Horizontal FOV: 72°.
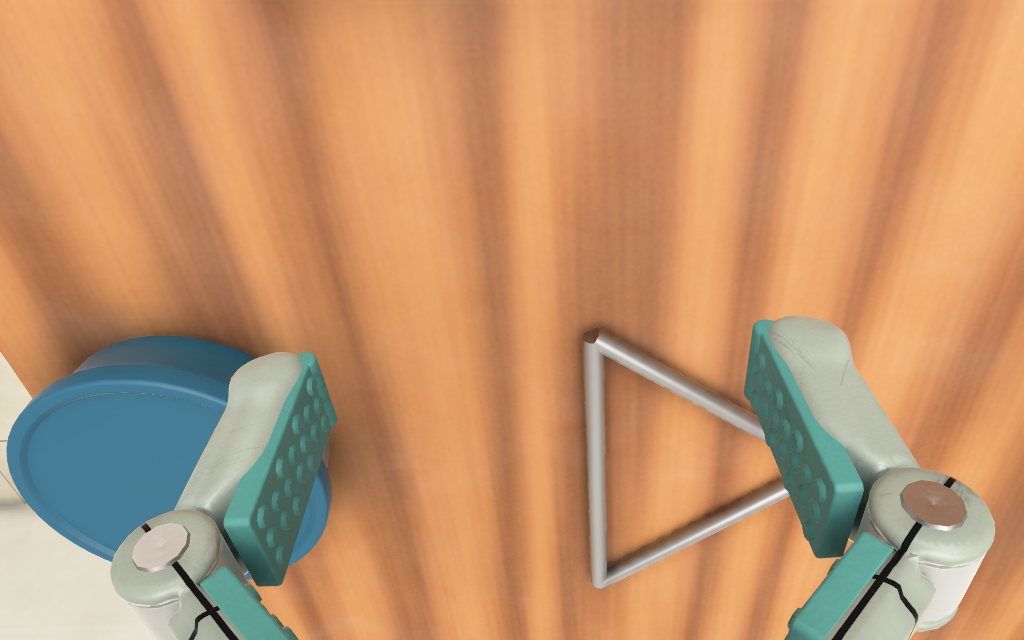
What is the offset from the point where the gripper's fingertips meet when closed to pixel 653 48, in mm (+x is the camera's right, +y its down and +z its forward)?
(37, -87, 86)

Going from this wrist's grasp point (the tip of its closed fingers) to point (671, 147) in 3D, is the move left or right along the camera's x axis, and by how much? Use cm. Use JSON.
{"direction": "right", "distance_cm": 4.7}

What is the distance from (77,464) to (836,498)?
10.86 inches

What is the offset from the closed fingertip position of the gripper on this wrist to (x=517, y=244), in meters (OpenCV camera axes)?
(-0.002, -0.034, 0.126)

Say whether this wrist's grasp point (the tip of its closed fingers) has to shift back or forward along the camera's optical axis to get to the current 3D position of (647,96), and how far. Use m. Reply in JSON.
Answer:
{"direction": "forward", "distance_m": 0.095}

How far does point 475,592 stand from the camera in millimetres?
377

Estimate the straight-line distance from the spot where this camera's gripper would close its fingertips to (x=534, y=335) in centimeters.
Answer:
15.1

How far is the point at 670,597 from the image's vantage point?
14.88 inches

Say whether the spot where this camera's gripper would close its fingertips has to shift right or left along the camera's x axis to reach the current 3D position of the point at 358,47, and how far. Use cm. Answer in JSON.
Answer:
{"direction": "left", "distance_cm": 4.8}

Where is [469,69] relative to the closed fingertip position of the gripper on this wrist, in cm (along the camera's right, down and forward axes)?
(-1.6, -8.2, 9.0)

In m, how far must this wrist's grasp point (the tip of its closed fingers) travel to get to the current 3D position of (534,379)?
0.17

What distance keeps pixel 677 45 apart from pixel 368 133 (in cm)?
9.6

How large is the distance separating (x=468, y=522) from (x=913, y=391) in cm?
20.2

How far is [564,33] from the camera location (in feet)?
0.67

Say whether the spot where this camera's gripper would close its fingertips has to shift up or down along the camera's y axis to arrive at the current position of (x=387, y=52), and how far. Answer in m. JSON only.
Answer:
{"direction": "up", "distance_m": 0.086}

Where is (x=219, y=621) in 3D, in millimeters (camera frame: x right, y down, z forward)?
(-33, 34, 80)

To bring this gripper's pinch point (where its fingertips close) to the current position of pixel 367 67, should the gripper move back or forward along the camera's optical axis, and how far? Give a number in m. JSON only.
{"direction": "forward", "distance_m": 0.090}

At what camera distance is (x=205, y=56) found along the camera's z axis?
0.21 meters

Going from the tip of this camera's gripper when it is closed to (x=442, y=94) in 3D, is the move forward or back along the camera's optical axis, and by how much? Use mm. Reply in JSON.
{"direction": "forward", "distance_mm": 95}

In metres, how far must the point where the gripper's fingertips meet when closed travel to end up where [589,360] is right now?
0.15
